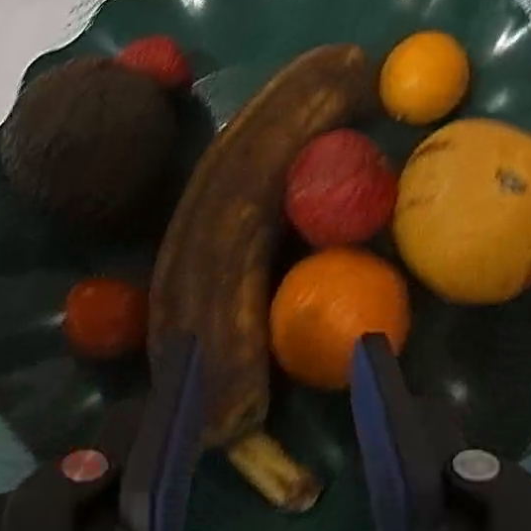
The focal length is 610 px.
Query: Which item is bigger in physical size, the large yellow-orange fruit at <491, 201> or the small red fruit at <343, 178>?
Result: large yellow-orange fruit
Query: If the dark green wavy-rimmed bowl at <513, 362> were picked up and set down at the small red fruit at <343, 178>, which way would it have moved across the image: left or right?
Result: left
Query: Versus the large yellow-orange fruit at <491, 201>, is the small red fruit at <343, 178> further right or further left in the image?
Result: left
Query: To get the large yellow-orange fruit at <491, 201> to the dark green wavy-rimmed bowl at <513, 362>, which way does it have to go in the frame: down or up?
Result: down
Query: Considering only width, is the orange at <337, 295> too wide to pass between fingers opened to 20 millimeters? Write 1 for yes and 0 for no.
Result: 1
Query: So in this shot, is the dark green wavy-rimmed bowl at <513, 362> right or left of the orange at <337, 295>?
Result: right
